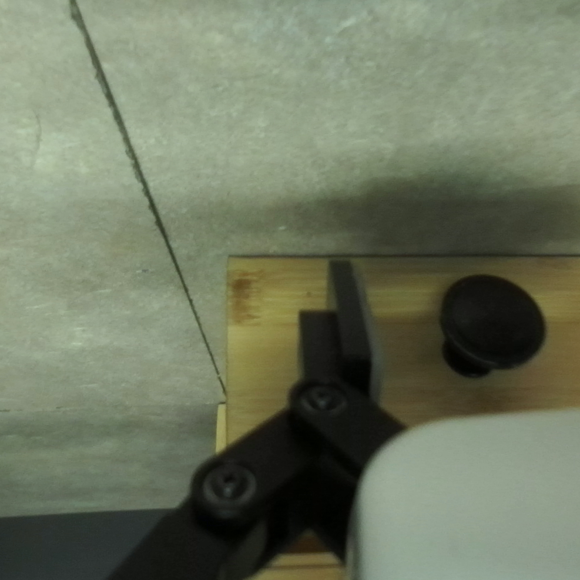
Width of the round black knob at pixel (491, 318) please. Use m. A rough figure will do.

0.03 m

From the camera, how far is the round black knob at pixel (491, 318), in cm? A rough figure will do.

18 cm

